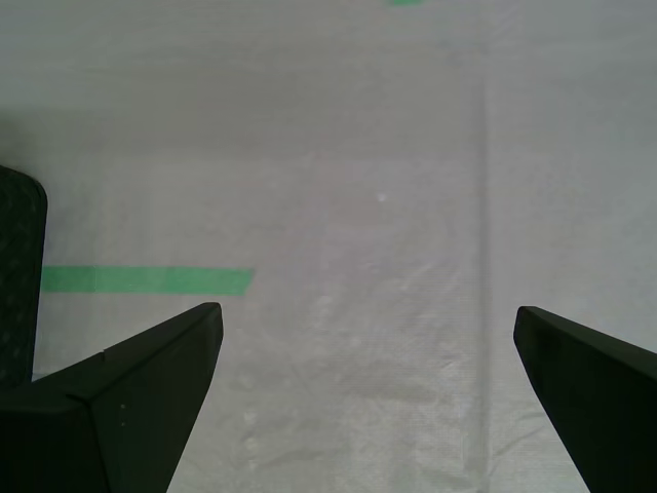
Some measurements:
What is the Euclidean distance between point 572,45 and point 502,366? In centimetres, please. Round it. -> 23 centimetres
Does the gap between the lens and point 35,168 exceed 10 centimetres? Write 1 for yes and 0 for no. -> 1
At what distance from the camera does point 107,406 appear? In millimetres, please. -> 60 millimetres
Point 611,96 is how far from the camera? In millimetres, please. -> 276 millimetres
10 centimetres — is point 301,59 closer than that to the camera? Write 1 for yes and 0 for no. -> 0
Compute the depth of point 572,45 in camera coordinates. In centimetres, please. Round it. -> 28 centimetres
